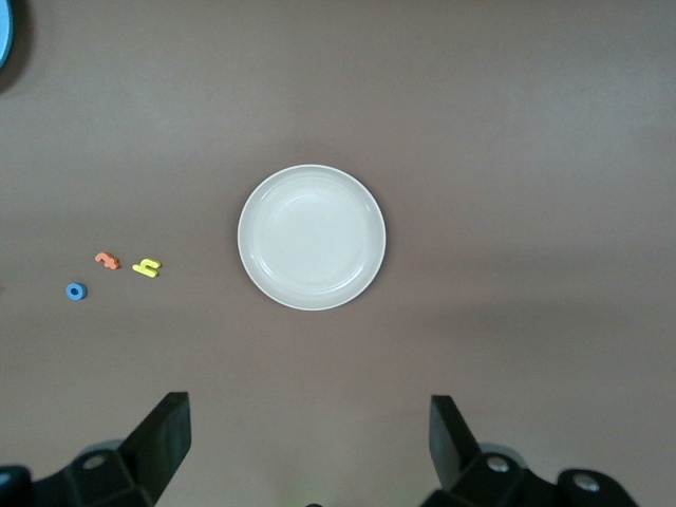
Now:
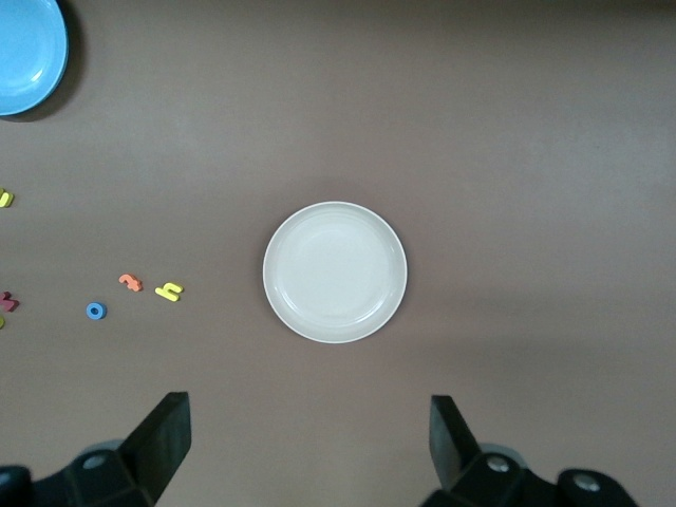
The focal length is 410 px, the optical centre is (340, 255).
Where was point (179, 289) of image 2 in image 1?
[156, 265]
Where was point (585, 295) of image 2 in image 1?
[573, 247]
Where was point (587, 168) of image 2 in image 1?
[572, 113]
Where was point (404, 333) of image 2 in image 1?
[387, 296]
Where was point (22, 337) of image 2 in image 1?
[6, 322]
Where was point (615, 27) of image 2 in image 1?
out of view
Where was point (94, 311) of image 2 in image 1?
[74, 291]
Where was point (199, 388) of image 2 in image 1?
[186, 365]
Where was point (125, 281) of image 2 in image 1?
[101, 260]
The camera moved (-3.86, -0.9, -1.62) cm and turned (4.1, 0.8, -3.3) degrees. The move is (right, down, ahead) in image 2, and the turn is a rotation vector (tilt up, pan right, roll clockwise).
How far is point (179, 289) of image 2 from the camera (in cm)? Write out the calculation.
In image 1: (156, 265)
Lens distortion: small
Corrected for the turn = (156, 265) rotated by (-4.1, -0.8, 3.3) degrees = (147, 284)
Disparity in x = 147 - 179 = -32 px
Pixels from centre = 147 - 340 = -193 px
Depth = (focal length · move right - pixels from centre · move ahead) / disparity = (410 · (-3.86) - (-193) · (-1.62)) / (-32) = (-1582.6 - 312.66) / (-32) = -1895.26 / (-32) = 59.2 cm
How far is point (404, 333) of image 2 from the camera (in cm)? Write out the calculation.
In image 1: (387, 296)
Lens distortion: small
Corrected for the turn = (387, 296) rotated by (-4.1, -0.8, 3.3) degrees = (378, 328)
Disparity in x = 378 - 404 = -26 px
Pixels from centre = 378 - 340 = 38 px
Depth = (focal length · move right - pixels from centre · move ahead) / disparity = (410 · (-3.86) - 38 · (-1.62)) / (-26) = (-1582.6 - (-61.56)) / (-26) = -1521.04 / (-26) = 58.5 cm
